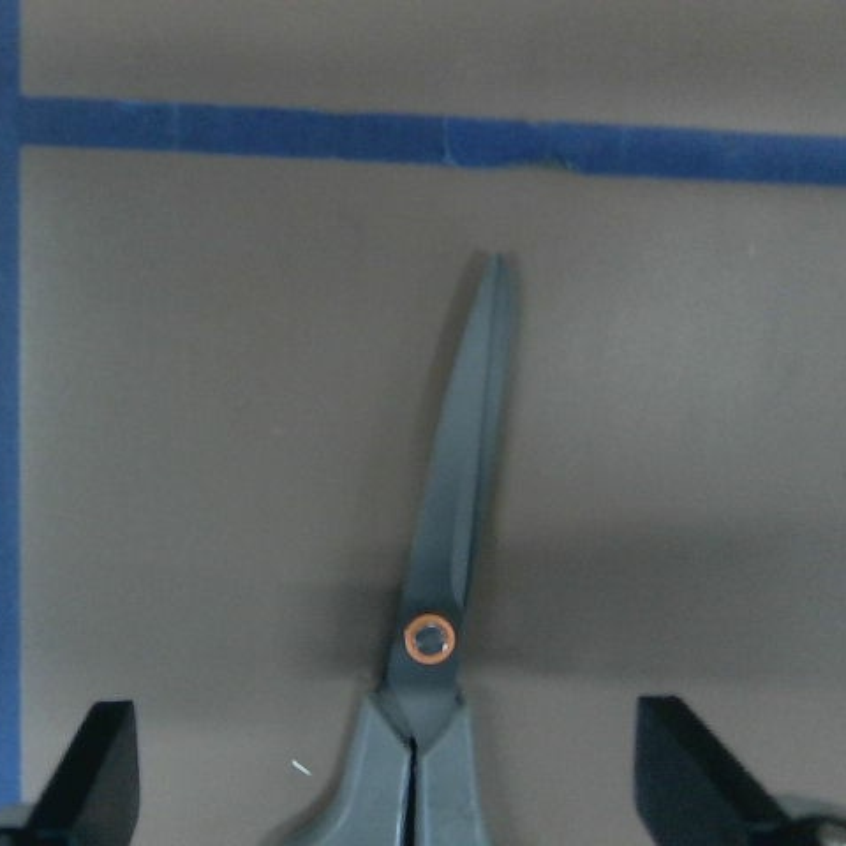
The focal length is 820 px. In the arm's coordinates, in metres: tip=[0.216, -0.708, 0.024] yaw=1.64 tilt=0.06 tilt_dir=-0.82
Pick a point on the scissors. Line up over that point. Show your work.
Scissors: pixel (408, 788)
Where the gripper would land: (377, 679)
Offset right in the picture ≈ 0.006 m
Offset up in the picture ≈ -0.023 m
Picture right, in the arm's axes = (cos(yaw), sin(yaw)) = (cos(1.64), sin(1.64)) = (-0.069, 0.998)
Picture up, in the arm's axes = (-sin(yaw), cos(yaw)) = (-0.998, -0.069)
Move = offset right · picture right + offset up · picture up = 0.006 · (-0.069, 0.998) + (-0.023) · (-0.998, -0.069) = (0.023, 0.008) m
Goal = tip + move = (0.216, -0.708) + (0.023, 0.008) = (0.239, -0.700) m
Distance to move = √(0.023² + 0.008²) = 0.024 m
Lined up already (within 0.02 m)? 0.024 ≥ 0.02, so no
